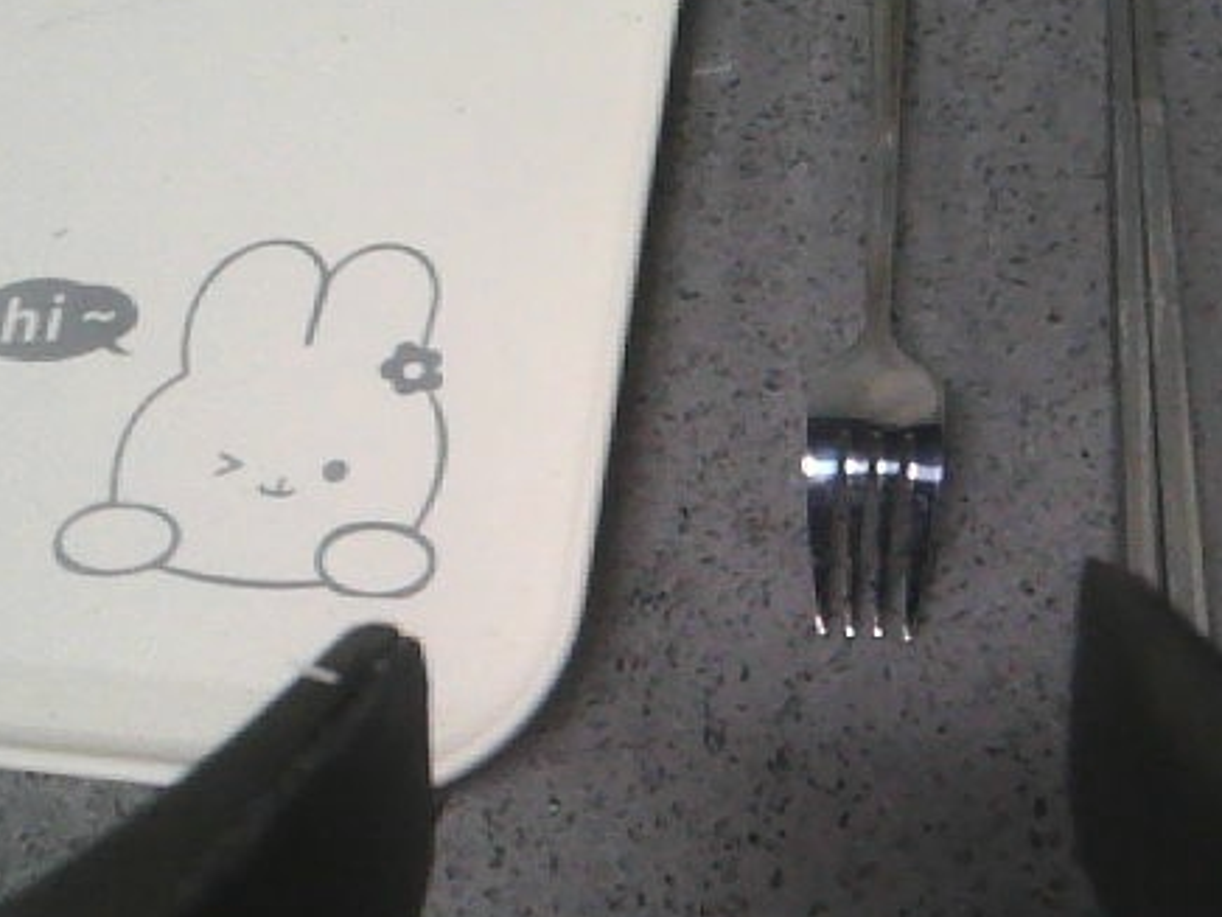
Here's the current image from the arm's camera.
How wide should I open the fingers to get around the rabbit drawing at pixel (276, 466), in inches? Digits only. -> 2.2
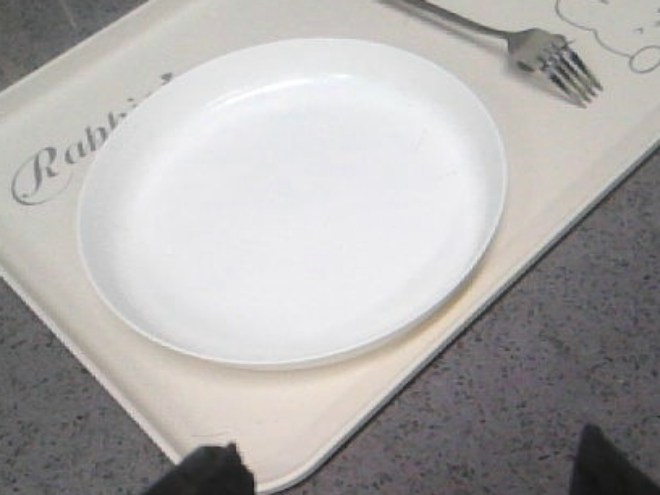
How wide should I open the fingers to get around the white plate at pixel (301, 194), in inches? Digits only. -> 7.2
